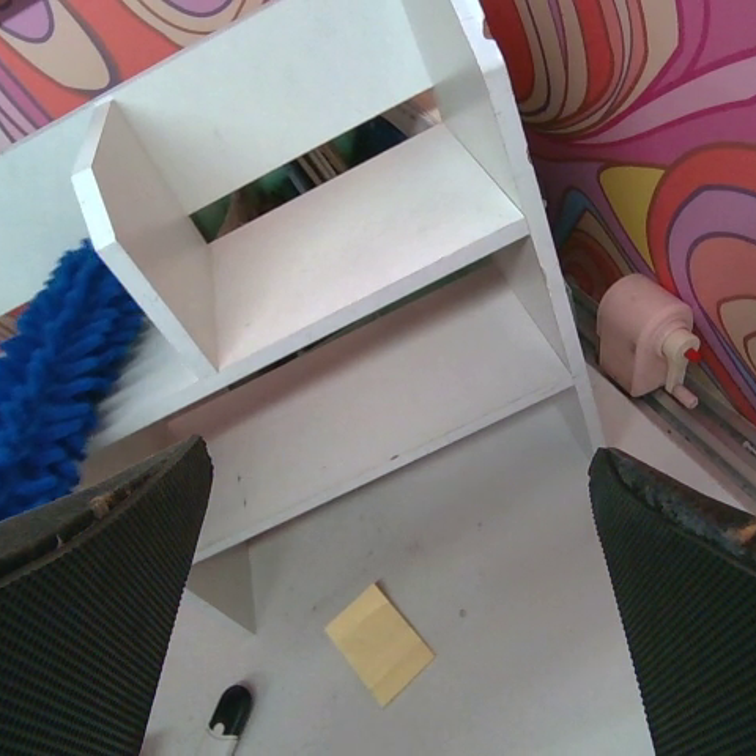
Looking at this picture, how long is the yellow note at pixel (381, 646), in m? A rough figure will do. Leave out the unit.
0.07
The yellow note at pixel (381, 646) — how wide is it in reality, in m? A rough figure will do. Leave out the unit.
0.05
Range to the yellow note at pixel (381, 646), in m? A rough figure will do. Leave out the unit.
0.46
